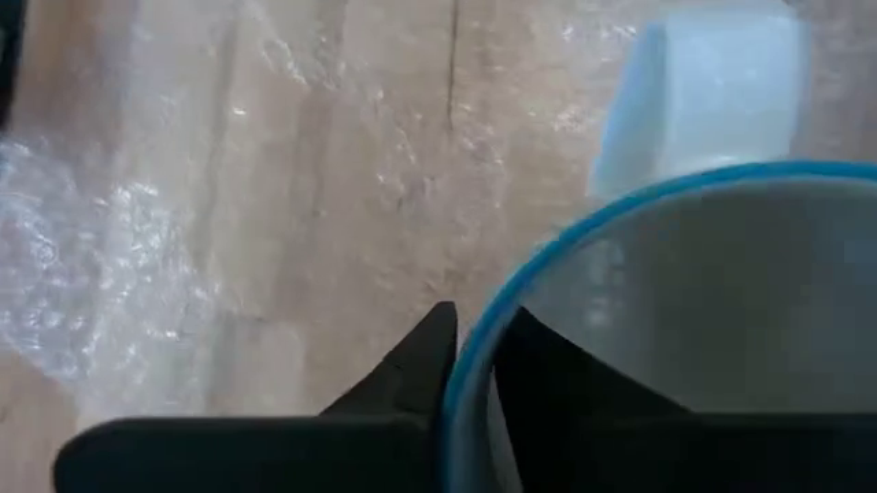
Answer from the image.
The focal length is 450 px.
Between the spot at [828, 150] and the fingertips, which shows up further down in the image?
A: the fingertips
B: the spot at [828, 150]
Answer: A: the fingertips
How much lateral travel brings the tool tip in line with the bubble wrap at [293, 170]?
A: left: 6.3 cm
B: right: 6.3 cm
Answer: A: left: 6.3 cm
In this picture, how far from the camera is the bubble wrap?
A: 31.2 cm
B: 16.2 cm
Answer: B: 16.2 cm
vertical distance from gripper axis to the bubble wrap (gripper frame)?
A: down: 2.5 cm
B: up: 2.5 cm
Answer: B: up: 2.5 cm
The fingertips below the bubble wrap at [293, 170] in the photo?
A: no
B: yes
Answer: B: yes
